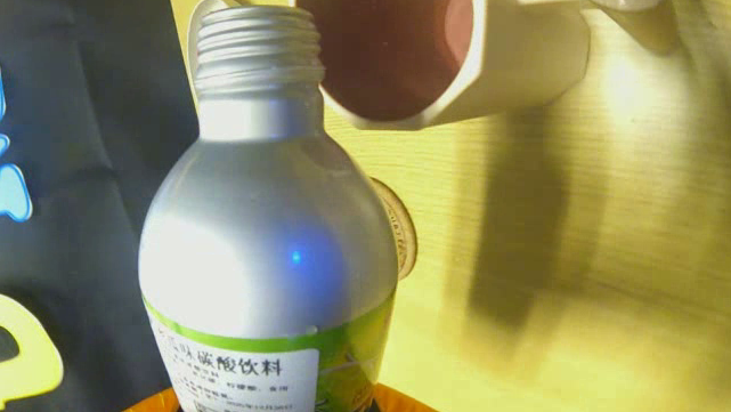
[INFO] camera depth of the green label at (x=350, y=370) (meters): 0.083
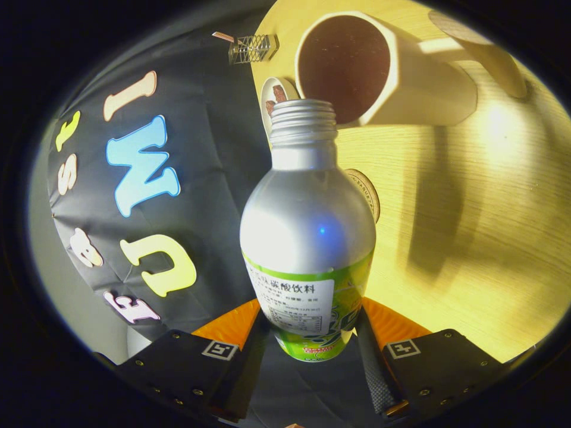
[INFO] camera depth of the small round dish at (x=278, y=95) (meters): 0.353
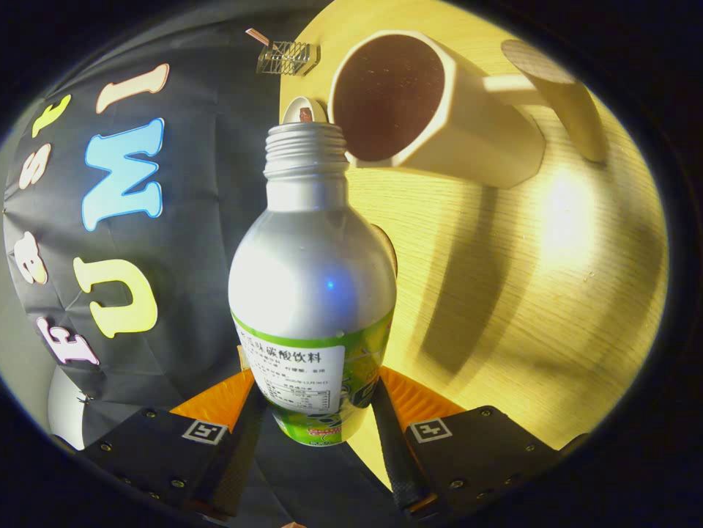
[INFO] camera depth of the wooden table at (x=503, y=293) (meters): 0.156
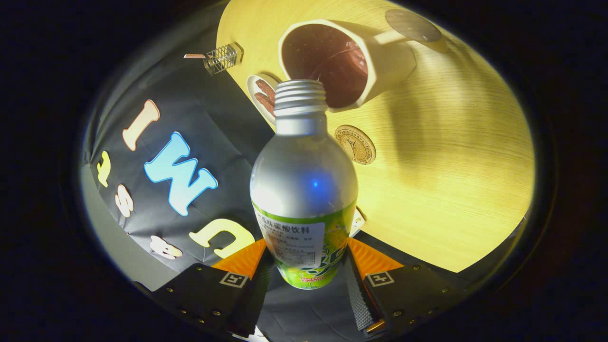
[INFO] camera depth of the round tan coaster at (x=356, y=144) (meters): 0.285
